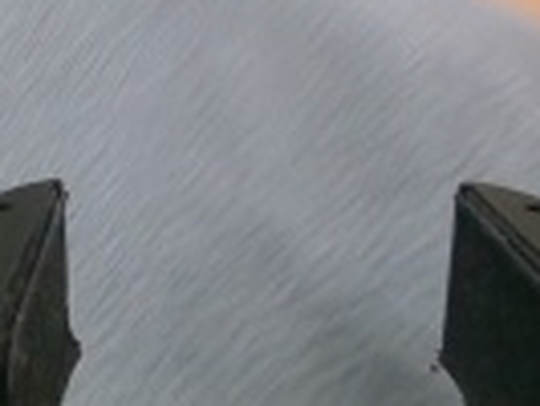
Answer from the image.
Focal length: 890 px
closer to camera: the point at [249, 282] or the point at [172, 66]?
The point at [249, 282]
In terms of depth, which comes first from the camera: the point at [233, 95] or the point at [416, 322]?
The point at [416, 322]
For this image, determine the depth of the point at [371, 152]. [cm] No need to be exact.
16 cm
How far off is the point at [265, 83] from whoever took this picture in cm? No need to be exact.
17 cm
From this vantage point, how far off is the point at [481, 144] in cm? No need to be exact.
16 cm
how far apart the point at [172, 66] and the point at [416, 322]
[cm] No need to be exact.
7 cm
